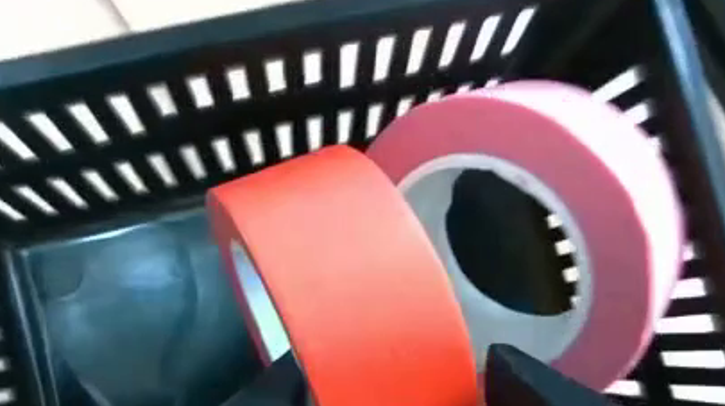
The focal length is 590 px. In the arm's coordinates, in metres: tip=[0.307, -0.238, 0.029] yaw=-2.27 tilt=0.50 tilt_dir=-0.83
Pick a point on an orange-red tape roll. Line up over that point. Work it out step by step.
Orange-red tape roll: at (353, 326)
Spot straight below the gripper: (415, 376)
Gap right in the image ≈ -0.013 m
Gap up in the image ≈ 0.008 m
Image right, in the arm's axes = (cos(yaw), sin(yaw)) = (cos(-2.27), sin(-2.27)) = (-0.644, -0.765)
Image up, in the arm's axes = (-sin(yaw), cos(yaw)) = (0.765, -0.644)
Move = gap right × image right + gap up × image up = -0.013 × (-0.644, -0.765) + 0.008 × (0.765, -0.644) = (0.014, 0.005) m
Target = tip + move = (0.307, -0.238) + (0.014, 0.005) = (0.321, -0.233) m
Distance to move = √(0.014² + 0.005²) = 0.015 m
Lined up before moving (within 0.02 m)? 0.015 < 0.02, so yes
